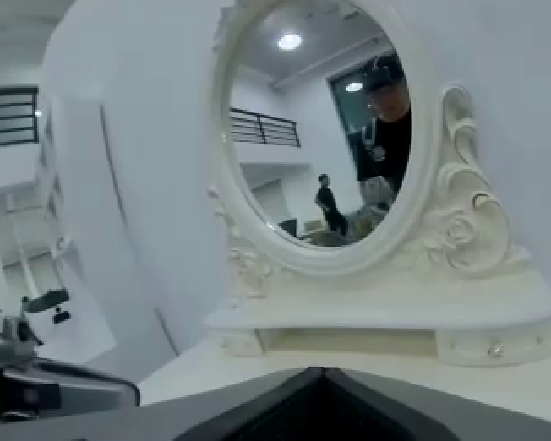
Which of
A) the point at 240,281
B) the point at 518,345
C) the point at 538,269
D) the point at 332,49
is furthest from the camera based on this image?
the point at 240,281

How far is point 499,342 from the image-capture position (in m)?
0.23

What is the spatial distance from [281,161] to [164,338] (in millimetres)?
1080

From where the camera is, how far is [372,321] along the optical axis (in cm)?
36.2

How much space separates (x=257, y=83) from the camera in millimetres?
590

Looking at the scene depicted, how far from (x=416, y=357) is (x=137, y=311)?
46.80 inches

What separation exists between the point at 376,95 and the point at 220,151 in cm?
39.7

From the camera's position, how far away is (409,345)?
38.5 cm

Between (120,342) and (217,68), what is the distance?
1.14 m

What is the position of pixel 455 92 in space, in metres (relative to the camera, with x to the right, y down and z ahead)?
(0.262, -0.205, 0.308)

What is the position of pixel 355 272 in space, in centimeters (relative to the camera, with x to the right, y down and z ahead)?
(15.8, 10.5, 48.4)

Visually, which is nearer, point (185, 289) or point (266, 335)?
point (266, 335)

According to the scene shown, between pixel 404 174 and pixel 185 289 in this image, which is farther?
pixel 185 289

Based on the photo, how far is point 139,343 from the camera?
3.567ft

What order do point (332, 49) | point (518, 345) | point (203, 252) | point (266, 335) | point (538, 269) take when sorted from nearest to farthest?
point (518, 345)
point (538, 269)
point (332, 49)
point (266, 335)
point (203, 252)

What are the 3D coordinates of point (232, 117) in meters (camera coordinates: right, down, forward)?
(-0.115, -0.264, 0.651)

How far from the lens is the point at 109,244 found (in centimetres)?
110.7

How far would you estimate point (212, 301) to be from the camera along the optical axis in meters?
0.89

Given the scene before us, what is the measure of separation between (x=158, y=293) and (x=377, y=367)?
1060 mm

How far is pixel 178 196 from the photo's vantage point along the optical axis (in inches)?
34.70

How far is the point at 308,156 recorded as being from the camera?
1.809ft

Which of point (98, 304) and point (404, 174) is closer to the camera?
point (404, 174)

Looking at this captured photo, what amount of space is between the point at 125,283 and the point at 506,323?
52.66 inches
